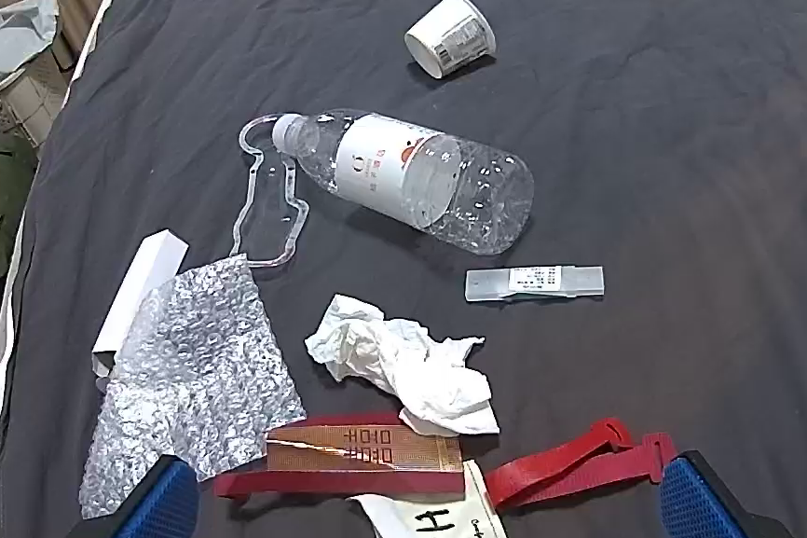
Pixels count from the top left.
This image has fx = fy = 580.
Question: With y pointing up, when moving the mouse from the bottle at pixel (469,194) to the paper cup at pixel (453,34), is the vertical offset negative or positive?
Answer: positive

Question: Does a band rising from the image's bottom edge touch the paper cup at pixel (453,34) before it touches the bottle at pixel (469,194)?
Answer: no

